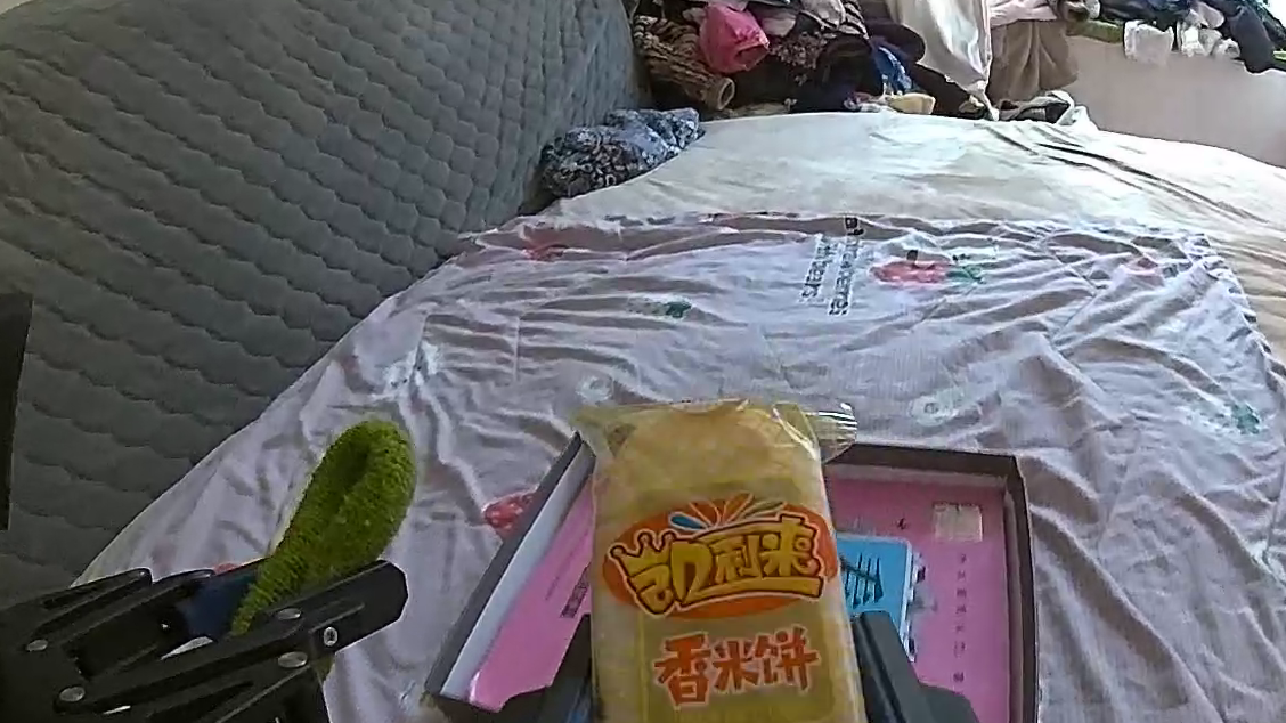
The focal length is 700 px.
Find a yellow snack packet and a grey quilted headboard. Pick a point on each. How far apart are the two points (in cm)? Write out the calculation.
Yellow snack packet: pixel (723, 644), depth ≈ 9.8 cm
Grey quilted headboard: pixel (222, 151), depth ≈ 60.7 cm
Gap across the image ≈ 72.3 cm
Depth gap = 60.7 - 9.8 = 50.9 cm
Straight-line distance = √(gap across the image² + depth gap²) = √(72.3² + 50.9²) = 88.4 cm
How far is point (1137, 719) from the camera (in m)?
0.296
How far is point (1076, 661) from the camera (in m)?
0.333
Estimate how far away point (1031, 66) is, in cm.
211.4
